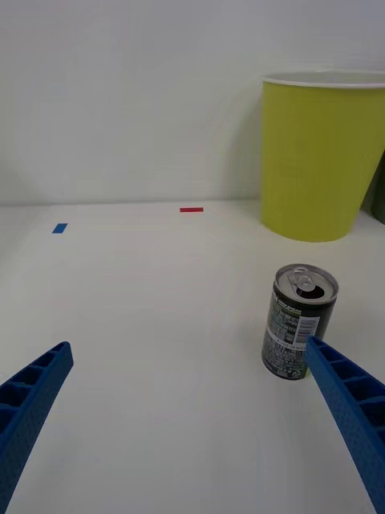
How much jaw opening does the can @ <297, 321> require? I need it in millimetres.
49 millimetres
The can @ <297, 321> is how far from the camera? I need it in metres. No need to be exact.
0.26 metres
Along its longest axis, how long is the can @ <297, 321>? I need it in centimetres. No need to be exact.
11 centimetres
